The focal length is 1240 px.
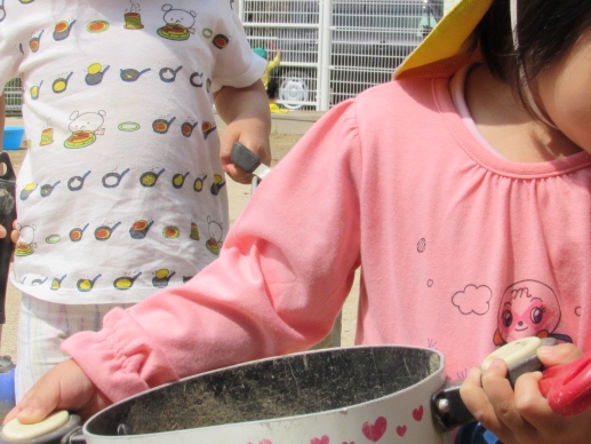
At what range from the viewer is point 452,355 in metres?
1.25

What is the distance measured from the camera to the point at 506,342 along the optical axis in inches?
48.1

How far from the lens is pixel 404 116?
1.32 metres

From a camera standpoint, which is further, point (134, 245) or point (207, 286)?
point (134, 245)

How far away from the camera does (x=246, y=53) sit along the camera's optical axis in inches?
92.2

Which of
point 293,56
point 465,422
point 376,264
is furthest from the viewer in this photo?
point 293,56

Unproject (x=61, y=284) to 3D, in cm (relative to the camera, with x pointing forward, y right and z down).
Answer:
(205, -38, 10)

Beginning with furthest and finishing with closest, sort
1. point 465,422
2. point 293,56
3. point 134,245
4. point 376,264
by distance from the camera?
point 293,56, point 134,245, point 376,264, point 465,422

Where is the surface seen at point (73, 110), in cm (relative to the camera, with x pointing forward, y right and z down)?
(211, -38, -19)

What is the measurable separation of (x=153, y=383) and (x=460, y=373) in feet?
1.00

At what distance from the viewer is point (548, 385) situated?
3.20 feet

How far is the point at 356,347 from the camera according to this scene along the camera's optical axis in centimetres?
124

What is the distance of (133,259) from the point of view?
206 cm

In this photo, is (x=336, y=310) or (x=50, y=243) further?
(x=50, y=243)

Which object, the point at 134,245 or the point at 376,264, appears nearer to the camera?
the point at 376,264

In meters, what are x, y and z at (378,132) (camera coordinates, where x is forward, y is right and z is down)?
(1.30, 0.09, -0.09)

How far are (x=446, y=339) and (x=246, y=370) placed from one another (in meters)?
0.20

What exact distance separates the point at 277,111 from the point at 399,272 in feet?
41.7

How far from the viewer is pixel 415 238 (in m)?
1.27

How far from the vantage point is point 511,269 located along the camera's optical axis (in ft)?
4.04

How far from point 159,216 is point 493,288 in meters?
0.96

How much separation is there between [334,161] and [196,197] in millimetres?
884

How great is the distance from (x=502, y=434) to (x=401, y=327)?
27 cm
